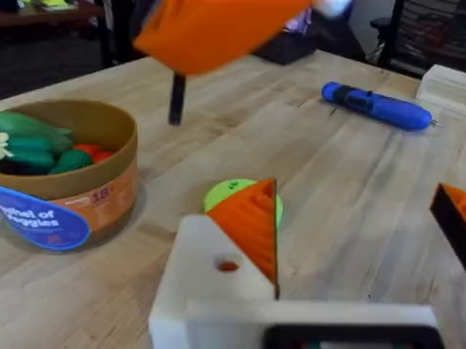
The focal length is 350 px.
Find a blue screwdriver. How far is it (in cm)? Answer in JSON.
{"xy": [377, 105], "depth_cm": 65.8}
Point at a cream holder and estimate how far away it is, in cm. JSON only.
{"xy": [461, 98], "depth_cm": 76.1}
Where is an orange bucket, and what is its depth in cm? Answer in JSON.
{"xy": [62, 184], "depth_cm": 28.0}
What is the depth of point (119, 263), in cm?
33.5
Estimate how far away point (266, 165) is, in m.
0.50
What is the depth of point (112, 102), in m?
0.59
